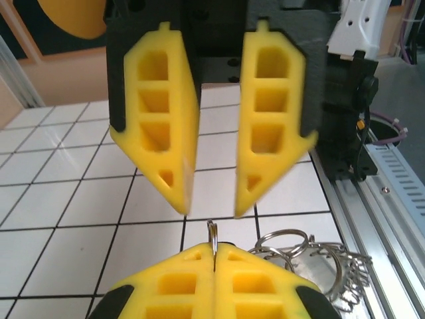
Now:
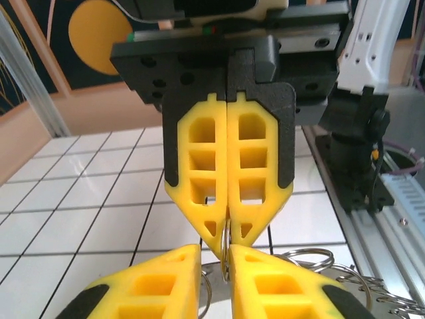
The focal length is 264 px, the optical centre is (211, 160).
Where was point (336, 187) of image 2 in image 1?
[321, 157]
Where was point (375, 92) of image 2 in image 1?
[366, 57]
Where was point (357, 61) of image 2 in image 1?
[350, 23]
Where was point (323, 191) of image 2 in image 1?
[309, 161]
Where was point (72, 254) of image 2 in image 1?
[51, 229]
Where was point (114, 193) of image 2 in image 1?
[94, 166]
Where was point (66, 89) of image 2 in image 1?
[37, 55]
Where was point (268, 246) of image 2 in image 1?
[254, 217]
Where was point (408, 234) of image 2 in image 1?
[389, 202]
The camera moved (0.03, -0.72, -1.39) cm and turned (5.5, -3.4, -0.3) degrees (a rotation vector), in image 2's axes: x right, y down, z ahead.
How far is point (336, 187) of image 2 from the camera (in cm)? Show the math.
Match in image 1: (321, 157)
Lens distortion: small
Without the rotation = (321, 157) rotated by (-5.5, 3.4, 0.3) degrees = (340, 183)
Shift in x = 340 - 336 = 4 px, too small to triangulate
Depth by eye: about 41.9 cm
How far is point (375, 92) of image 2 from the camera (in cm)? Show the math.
Match in image 1: (366, 57)
Lens distortion: small
Without the rotation = (366, 57) rotated by (-5.5, 3.4, 0.3) degrees = (383, 83)
Shift in y = 83 - 92 = -9 px, too small to triangulate
Depth by eye: about 34.2 cm
